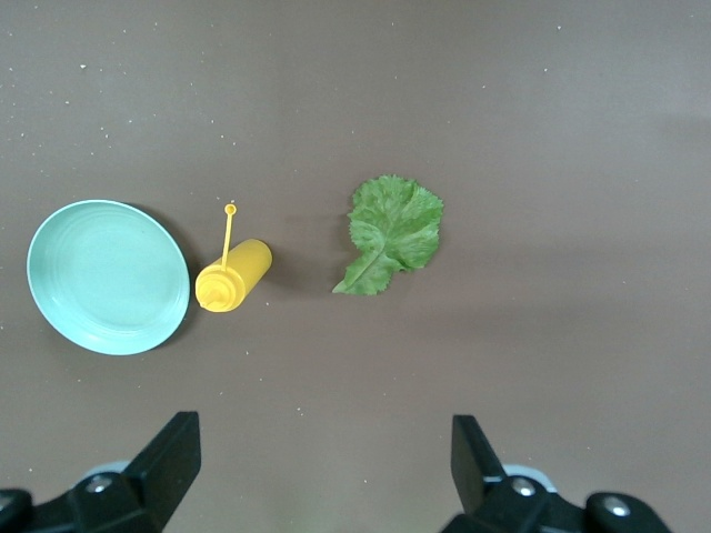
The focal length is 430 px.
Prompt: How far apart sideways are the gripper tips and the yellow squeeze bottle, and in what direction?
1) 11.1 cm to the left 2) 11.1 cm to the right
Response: 1

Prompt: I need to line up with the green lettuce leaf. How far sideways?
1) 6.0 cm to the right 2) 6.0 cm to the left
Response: 1

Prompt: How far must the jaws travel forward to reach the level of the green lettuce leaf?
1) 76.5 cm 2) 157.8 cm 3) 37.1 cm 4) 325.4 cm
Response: 3

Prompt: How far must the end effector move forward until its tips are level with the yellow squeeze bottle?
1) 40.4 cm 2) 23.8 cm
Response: 2

